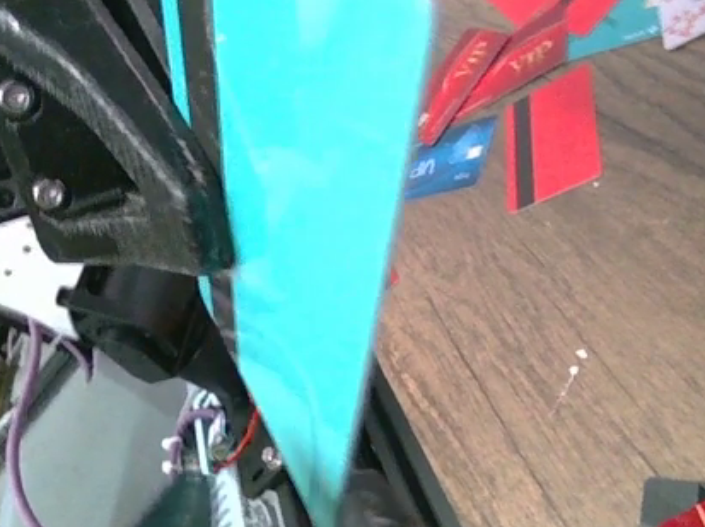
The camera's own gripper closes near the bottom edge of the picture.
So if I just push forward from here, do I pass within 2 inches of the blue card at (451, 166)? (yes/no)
no

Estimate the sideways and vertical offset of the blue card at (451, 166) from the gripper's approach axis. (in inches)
4.5 inches right, 2.0 inches down

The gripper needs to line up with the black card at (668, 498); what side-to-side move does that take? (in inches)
5.6 inches right

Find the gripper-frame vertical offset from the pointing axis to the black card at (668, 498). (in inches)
4.1 inches down

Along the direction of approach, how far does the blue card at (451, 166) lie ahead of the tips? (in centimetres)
approximately 34.9 centimetres

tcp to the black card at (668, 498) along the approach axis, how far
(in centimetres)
approximately 11.1 centimetres

